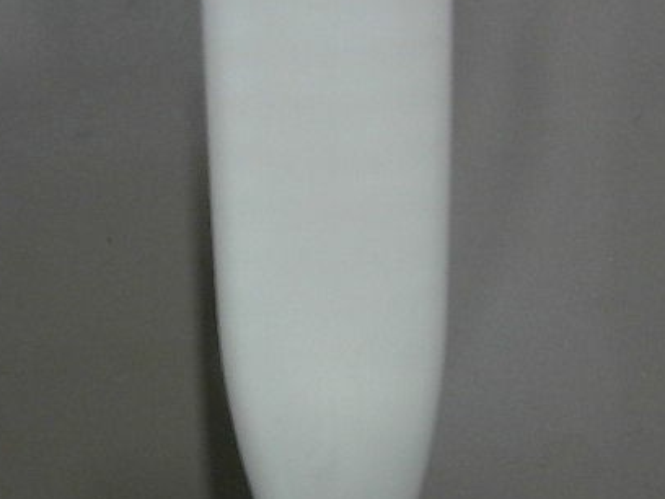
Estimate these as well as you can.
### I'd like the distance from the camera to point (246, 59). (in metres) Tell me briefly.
The distance from the camera to point (246, 59) is 0.114 metres.

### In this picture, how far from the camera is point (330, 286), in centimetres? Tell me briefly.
Seen from the camera, point (330, 286) lies at a depth of 11.5 centimetres.

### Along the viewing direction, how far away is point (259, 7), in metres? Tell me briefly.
The estimated depth of point (259, 7) from the camera is 0.112 metres.

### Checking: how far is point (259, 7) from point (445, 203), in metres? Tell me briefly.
The distance separating point (259, 7) and point (445, 203) is roughly 0.043 metres.

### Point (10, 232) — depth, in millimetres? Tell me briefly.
Seen from the camera, point (10, 232) lies at a depth of 265 millimetres.

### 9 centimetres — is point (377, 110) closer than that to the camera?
No.

